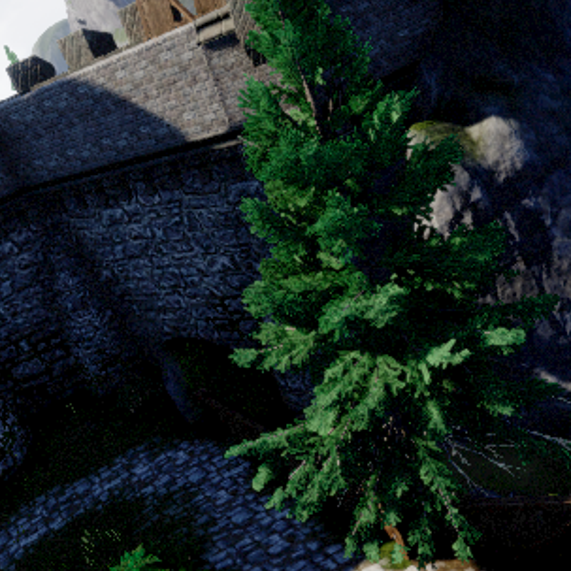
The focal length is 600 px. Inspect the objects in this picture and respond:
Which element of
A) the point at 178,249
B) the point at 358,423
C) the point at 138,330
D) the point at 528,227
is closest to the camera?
the point at 358,423

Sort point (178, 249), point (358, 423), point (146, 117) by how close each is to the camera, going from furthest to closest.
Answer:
point (178, 249), point (146, 117), point (358, 423)

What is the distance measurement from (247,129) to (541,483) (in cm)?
1003

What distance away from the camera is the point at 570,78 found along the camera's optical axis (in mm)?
14244

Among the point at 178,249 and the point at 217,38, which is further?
the point at 178,249

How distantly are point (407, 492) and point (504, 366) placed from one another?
3.49 metres

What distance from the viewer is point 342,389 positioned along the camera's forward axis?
954 cm

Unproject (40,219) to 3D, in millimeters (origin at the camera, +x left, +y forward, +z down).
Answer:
(8535, 19750, -2312)

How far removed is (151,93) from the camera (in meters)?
15.1

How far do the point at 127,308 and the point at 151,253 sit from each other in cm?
301

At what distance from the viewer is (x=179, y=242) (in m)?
18.2

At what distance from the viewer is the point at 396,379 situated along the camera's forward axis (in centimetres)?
943

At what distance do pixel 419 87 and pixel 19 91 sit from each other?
49.7 ft

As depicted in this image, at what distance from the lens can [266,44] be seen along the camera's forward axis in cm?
854

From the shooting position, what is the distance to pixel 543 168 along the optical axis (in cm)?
1366

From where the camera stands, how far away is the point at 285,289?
10.1 meters

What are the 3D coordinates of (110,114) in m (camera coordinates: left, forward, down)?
(4.82, 15.90, -4.67)

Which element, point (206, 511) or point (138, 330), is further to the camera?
point (138, 330)

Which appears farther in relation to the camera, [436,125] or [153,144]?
[153,144]

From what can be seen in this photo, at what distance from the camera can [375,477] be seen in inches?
406

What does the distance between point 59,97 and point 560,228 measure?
12.8 meters

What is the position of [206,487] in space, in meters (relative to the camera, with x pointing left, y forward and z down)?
(2.13, 15.41, 5.24)

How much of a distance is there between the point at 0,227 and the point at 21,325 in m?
3.78
